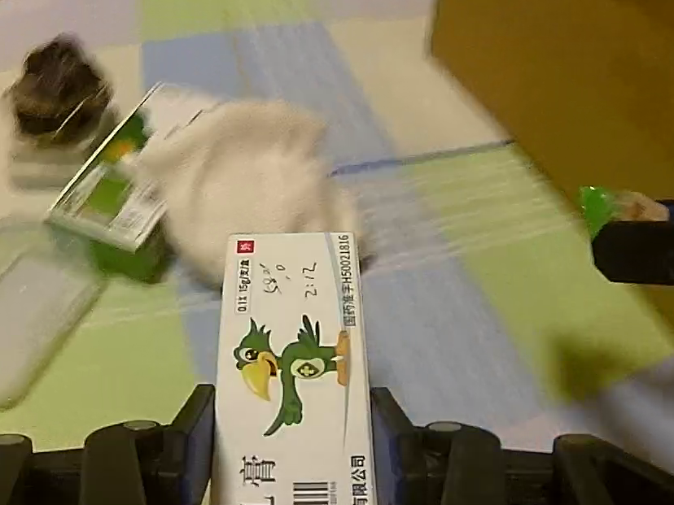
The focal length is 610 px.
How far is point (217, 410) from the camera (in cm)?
13.9
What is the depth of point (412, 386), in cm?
25.5
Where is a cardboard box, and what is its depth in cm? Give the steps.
Pixel: (295, 461)
Endpoints: (216, 398), (369, 398)
Apparent size = 369 - 216 = 153 px
Real size ~ 3.6 cm
Depth = focal length * real size / apparent size = 610 * 3.6 / 153 = 14.4 cm
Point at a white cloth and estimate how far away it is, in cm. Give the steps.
Pixel: (245, 167)
Endpoints: (165, 223), (324, 162)
Apparent size = sqrt((324 - 165)**2 + (223 - 162)**2) = 170 px
Real size ~ 7.8 cm
Depth = focal length * real size / apparent size = 610 * 7.8 / 170 = 28.0 cm
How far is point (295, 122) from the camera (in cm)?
27.4
